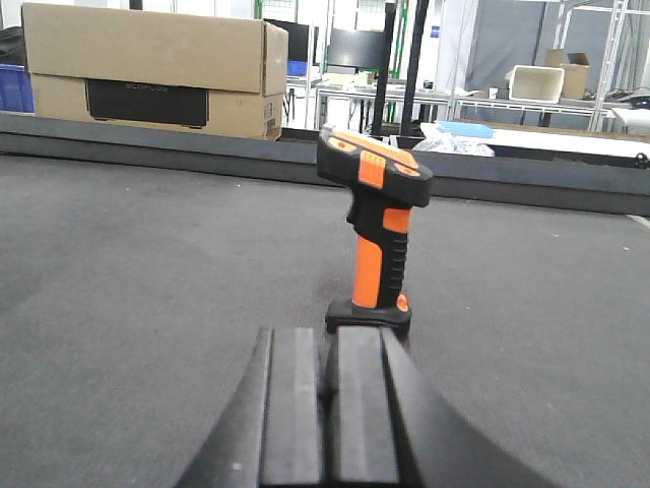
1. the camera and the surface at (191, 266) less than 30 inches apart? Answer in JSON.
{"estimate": true}
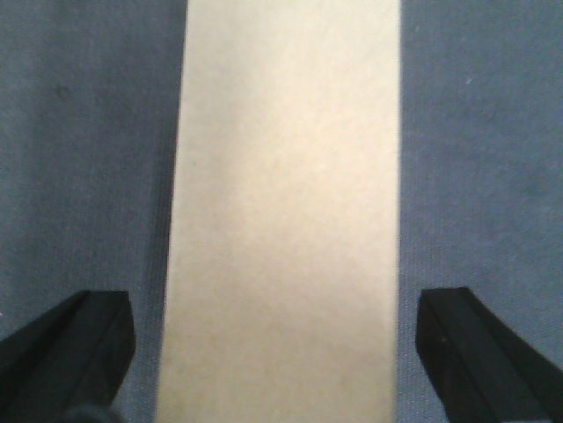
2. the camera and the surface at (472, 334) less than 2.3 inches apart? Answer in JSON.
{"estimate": false}
